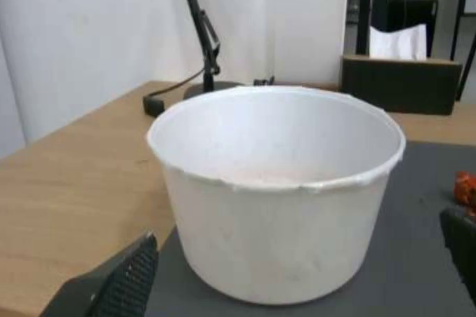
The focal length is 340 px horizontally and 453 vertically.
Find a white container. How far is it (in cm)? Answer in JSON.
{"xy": [276, 172], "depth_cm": 45.0}
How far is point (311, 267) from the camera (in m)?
0.271
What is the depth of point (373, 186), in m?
0.260
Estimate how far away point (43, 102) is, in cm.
101.7
